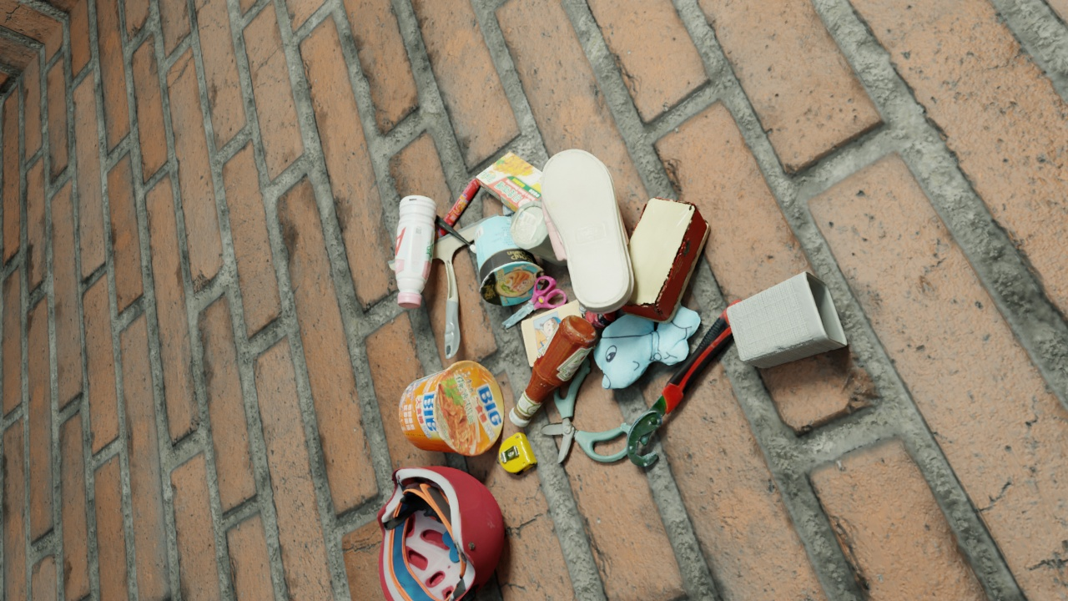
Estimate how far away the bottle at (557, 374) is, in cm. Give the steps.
Edges: (586, 320), (516, 426)
Physical size across the line of sight ≈ 19.3 cm
Size in the image = √((586 - 516)² + (426 - 320)²) = 127 px
Focal length ≈ 770 px
Distance = focal length · physical size / size in the image = 770 · 19.3 / 127 = 117.0 cm
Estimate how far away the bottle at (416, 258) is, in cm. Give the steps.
Edges: (420, 195), (406, 308)
Physical size across the line of sight ≈ 20.2 cm
Size in the image = √((420 - 406)² + (308 - 195)²) = 114 px
Distance = focal length · physical size / size in the image = 770 · 20.2 / 114 = 136.4 cm
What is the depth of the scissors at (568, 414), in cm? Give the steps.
Edges: (574, 376), (624, 457)
Physical size across the line of sight ≈ 14.4 cm
Size in the image = √((624 - 574)² + (457 - 376)²) = 95 px
Distance = focal length · physical size / size in the image = 770 · 14.4 / 95 = 116.7 cm
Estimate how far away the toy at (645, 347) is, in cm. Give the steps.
Edges: (596, 364), (699, 317)
Physical size across the line of sight ≈ 16.6 cm
Size in the image = √((699 - 596)² + (364 - 317)²) = 113 px
Distance = focal length · physical size / size in the image = 770 · 16.6 / 113 = 113.1 cm
